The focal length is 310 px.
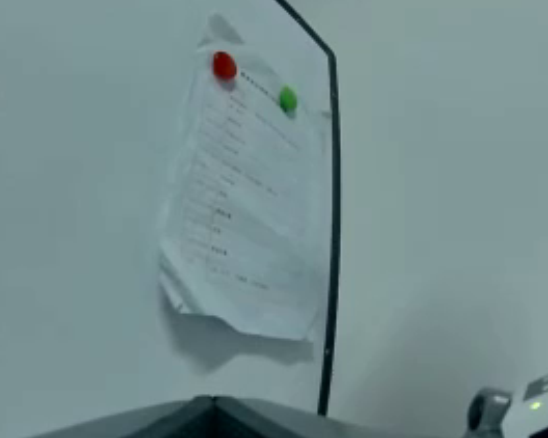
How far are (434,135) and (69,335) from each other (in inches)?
26.59

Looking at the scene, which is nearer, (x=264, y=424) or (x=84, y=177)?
(x=264, y=424)

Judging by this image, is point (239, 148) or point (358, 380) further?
point (358, 380)

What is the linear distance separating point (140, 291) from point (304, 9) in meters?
1.040

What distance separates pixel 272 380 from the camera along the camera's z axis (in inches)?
11.12

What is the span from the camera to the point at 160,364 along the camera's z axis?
0.635 ft

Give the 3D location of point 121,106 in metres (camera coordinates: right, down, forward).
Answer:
(-0.106, -0.083, 0.201)

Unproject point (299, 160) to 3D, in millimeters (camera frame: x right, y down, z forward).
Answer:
(31, -69, 374)

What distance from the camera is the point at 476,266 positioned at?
499 millimetres

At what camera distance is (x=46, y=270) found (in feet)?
0.476

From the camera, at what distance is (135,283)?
189 mm

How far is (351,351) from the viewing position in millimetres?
537

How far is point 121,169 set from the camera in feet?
0.637

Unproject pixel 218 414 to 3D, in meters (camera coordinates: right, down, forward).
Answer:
(-0.016, 0.066, 0.093)

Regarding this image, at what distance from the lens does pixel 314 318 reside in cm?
33.4

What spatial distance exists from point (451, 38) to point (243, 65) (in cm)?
61.2

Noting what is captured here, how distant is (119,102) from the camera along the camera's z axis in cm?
20.1

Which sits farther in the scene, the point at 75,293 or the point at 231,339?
the point at 231,339

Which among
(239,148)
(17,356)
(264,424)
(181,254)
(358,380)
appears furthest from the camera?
(358,380)

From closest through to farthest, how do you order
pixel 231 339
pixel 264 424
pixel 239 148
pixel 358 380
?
pixel 264 424 < pixel 231 339 < pixel 239 148 < pixel 358 380

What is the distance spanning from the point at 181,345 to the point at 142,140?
0.508 feet

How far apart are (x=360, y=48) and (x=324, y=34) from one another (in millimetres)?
135

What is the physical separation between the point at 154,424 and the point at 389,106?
730 mm
